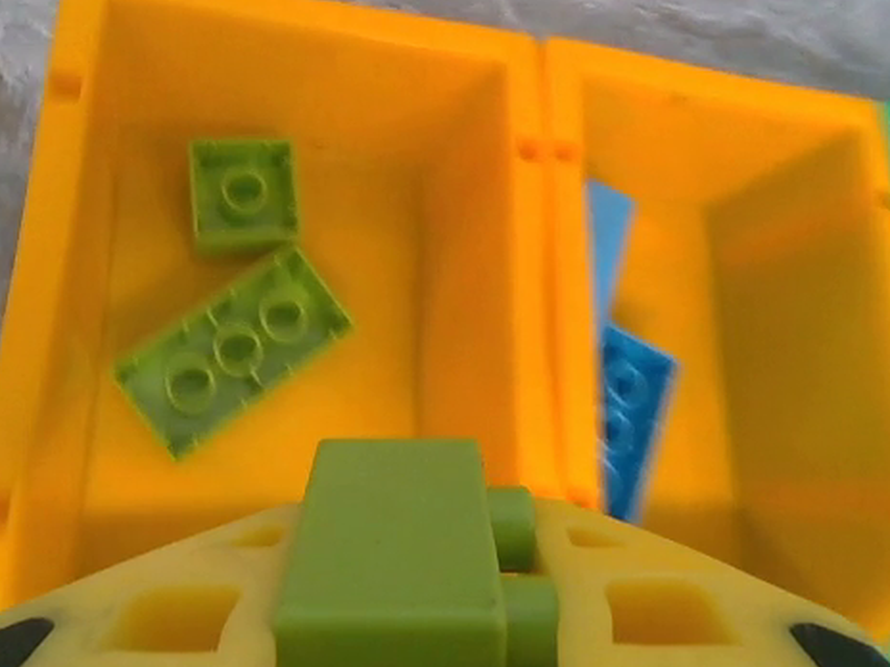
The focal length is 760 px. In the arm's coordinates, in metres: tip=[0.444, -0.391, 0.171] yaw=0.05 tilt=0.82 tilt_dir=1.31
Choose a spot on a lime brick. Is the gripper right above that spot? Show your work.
Lime brick: at (384, 570)
Going straight down, the gripper lands at: (417, 546)
Error right in the picture: about -0.011 m
Error up in the picture: about -0.001 m
Picture right, in the arm's axes = (cos(yaw), sin(yaw)) = (cos(0.05), sin(0.05)) = (0.999, 0.050)
Picture up, in the arm's axes = (-sin(yaw), cos(yaw)) = (-0.050, 0.999)
Move = error right * picture right + error up * picture up = -0.011 * (0.999, 0.050) + (-0.001) * (-0.050, 0.999) = (-0.011, -0.002) m
New position = tip + move = (0.444, -0.391) + (-0.011, -0.002) = (0.433, -0.393) m
Distance to move = sqrt((-0.011)^2 + (-0.002)^2) = 0.011 m
Lined up (within 0.02 m)? 0.011 < 0.02, so yes
